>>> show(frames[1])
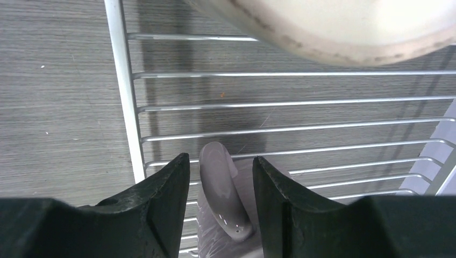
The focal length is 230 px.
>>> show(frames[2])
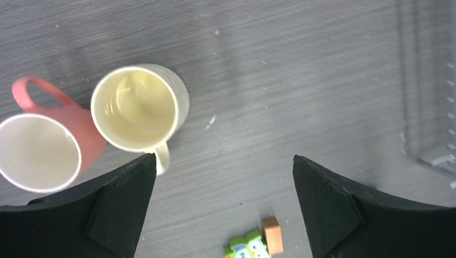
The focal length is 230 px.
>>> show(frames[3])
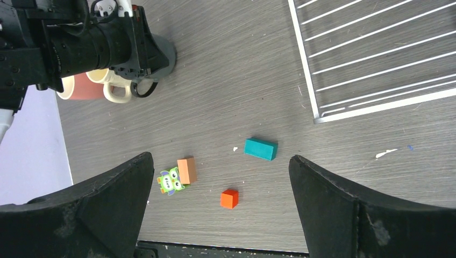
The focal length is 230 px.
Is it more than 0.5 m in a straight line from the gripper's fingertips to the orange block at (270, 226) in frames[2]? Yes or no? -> No
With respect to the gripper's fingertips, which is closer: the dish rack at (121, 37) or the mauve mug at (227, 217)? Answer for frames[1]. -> mauve mug
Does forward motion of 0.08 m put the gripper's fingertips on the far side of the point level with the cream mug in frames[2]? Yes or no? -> No
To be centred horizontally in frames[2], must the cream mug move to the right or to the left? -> right
